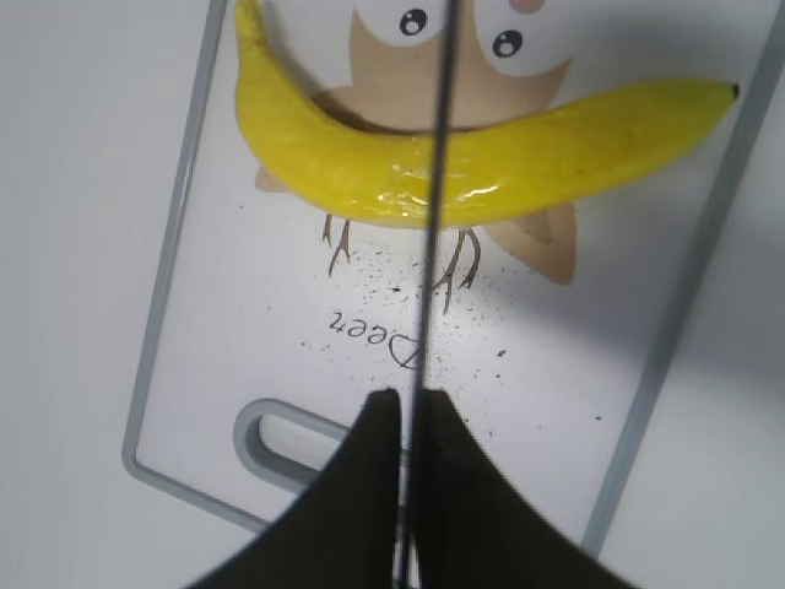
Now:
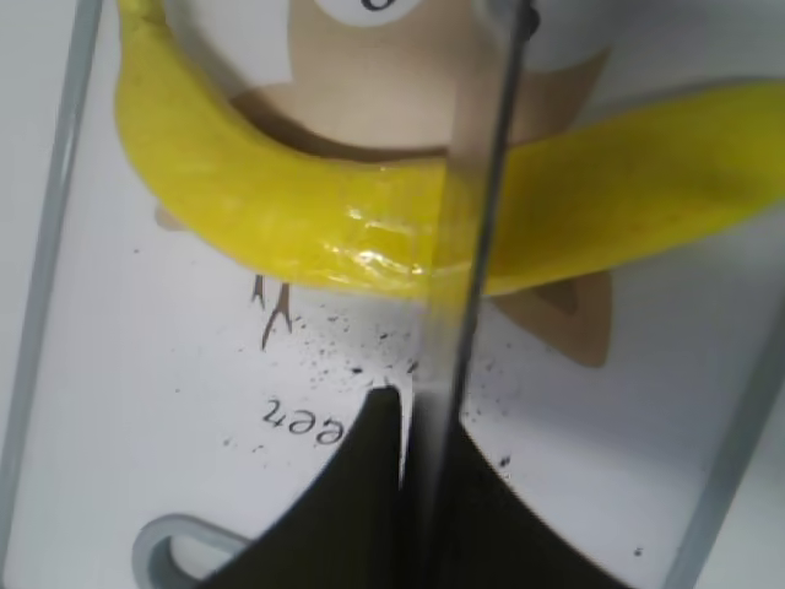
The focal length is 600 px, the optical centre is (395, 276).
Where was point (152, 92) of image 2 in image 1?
[263, 92]
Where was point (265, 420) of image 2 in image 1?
[331, 327]
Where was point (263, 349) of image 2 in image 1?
[329, 275]
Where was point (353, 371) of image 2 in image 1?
[393, 290]
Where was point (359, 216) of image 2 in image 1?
[399, 168]
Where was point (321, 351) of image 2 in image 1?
[371, 276]
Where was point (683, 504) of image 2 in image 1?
[630, 382]
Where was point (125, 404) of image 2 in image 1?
[230, 318]
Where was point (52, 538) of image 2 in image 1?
[173, 421]
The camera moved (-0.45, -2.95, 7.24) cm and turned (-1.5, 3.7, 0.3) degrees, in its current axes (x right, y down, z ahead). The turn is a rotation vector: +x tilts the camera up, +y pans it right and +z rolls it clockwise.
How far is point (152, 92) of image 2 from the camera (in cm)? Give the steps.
In image 1: (263, 92)
Lens distortion: small
Without the rotation = (263, 92) rotated by (1.5, -3.7, -0.3) degrees = (219, 72)
Shift in x = 219 - 152 = 67 px
Pixels from centre = 219 - 395 = -176 px
Depth = (focal length · move right - pixels from centre · move ahead) / shift = (600 · (-0.45) - (-176) · 7.24) / 67 = (-270 - (-1274.24)) / 67 = 1004.24 / 67 = 15.0 cm
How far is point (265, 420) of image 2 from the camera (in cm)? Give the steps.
In image 1: (331, 327)
Lens distortion: small
Without the rotation = (331, 327) rotated by (1.5, -3.7, -0.3) degrees = (292, 312)
Shift in y = 312 - 420 = -108 px
Pixels from centre = 312 - 276 = 36 px
Depth = (focal length · move down - pixels from centre · move ahead) / shift = (600 · (-2.95) - 36 · 7.24) / (-108) = (-1770 - 260.64) / (-108) = -2030.64 / (-108) = 18.8 cm
